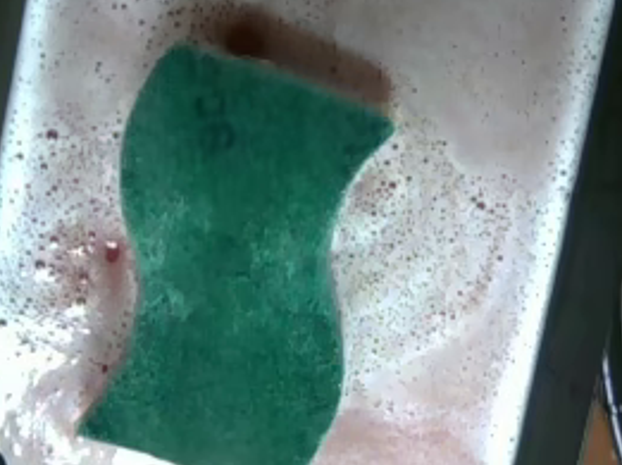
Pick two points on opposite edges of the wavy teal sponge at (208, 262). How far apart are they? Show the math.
Physical size ≈ 5.8 cm
Endpoints: (131, 247), (335, 287)
Apparent size = √((335 - 131)² + (287 - 247)²) = 208 px
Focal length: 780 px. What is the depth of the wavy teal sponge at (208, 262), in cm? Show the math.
Depth = focal length · physical size / apparent size = 780 · 5.8 / 208 = 21.8 cm
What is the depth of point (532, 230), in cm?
24.6
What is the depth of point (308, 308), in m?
0.221
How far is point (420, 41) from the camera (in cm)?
23.5
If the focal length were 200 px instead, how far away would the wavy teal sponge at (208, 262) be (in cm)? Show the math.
Depth = focal length · physical size / apparent size = 200 · 5.8 / 208 = 5.6 cm
